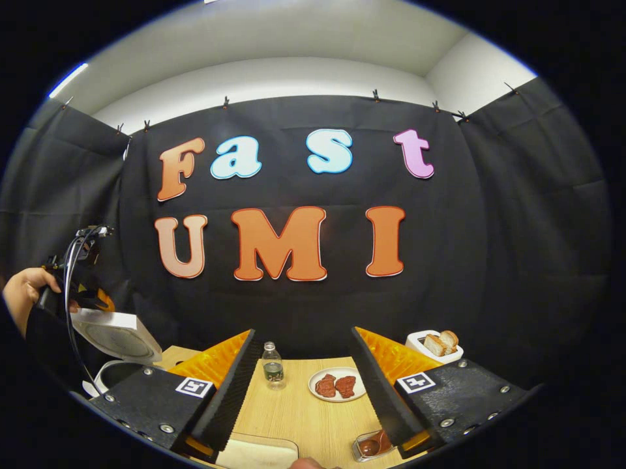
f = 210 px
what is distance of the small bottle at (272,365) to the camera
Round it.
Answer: The range from the camera to the small bottle at (272,365) is 0.48 meters.
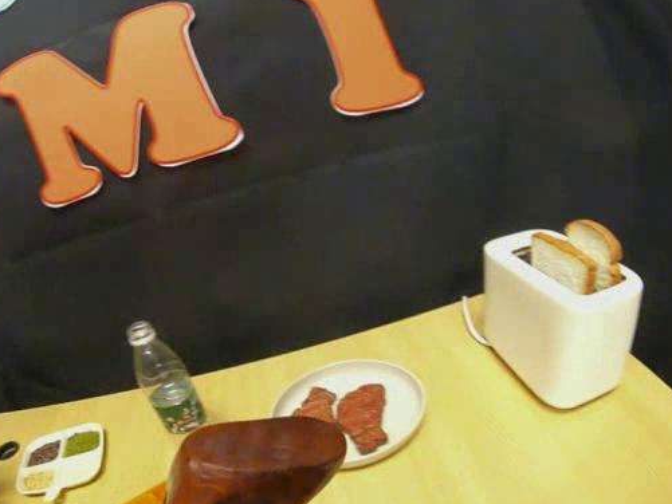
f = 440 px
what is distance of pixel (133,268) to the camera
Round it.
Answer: The range from the camera to pixel (133,268) is 0.67 meters.
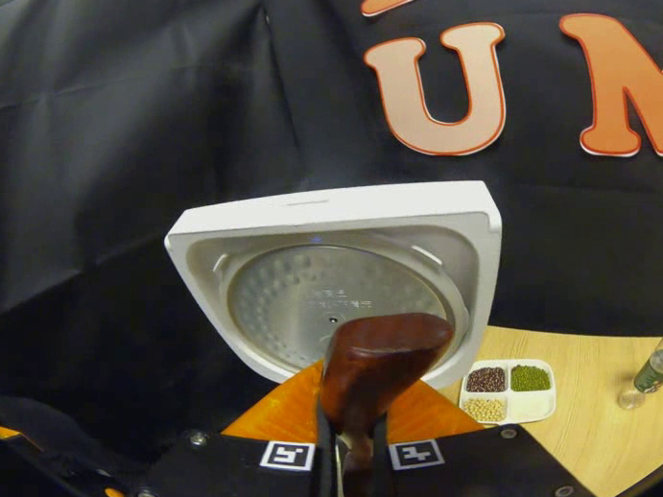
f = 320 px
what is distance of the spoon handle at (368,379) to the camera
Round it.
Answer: The range from the camera to the spoon handle at (368,379) is 0.08 meters.
